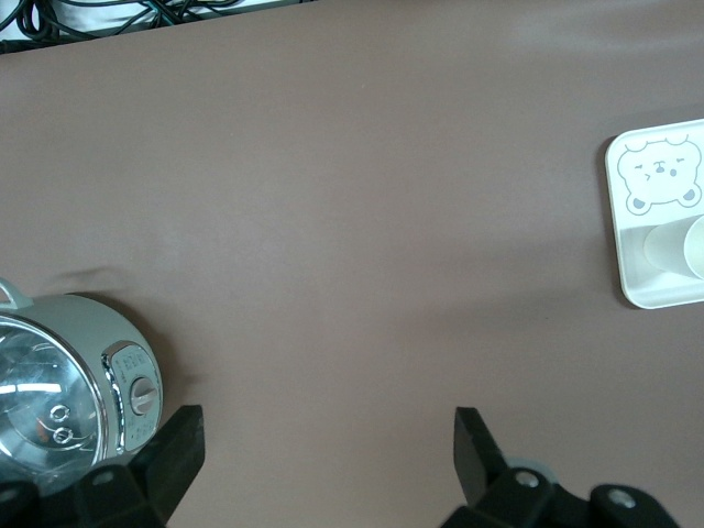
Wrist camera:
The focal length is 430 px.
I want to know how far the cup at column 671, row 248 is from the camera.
about 18.5 inches
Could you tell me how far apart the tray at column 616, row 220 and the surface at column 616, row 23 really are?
about 9.6 inches
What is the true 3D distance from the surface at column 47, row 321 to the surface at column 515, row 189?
about 21.6 inches
